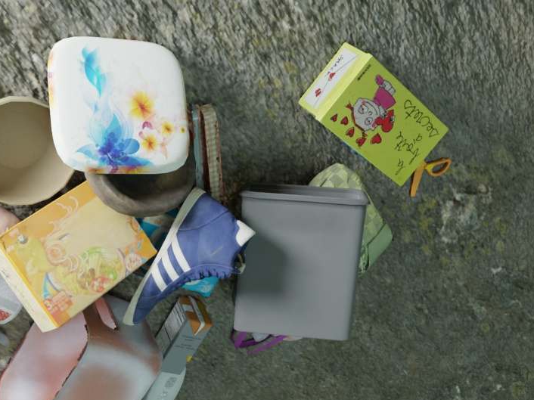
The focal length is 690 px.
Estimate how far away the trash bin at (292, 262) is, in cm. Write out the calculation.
Edge pixels: (300, 185), (300, 338)
Actual size ~ 23.7 cm
Size in pixels = 338 - 185 = 153 px
Depth = focal length * actual size / size in pixels = 690 * 23.7 / 153 = 106.9 cm
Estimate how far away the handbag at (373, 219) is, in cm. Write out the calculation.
Edge pixels: (327, 167), (378, 257)
Actual size ~ 17.4 cm
Size in pixels = sqrt((378 - 327)**2 + (257 - 167)**2) = 103 px
Depth = focal length * actual size / size in pixels = 690 * 17.4 / 103 = 116.6 cm
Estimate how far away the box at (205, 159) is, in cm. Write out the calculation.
Edge pixels: (207, 104), (215, 199)
Actual size ~ 14.5 cm
Size in pixels = sqrt((215 - 207)**2 + (199 - 104)**2) = 95 px
Depth = focal length * actual size / size in pixels = 690 * 14.5 / 95 = 105.3 cm
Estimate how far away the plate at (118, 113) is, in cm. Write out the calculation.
Edge pixels: (49, 105), (187, 105)
Actual size ~ 18.1 cm
Size in pixels = 187 - 49 = 138 px
Depth = focal length * actual size / size in pixels = 690 * 18.1 / 138 = 90.5 cm
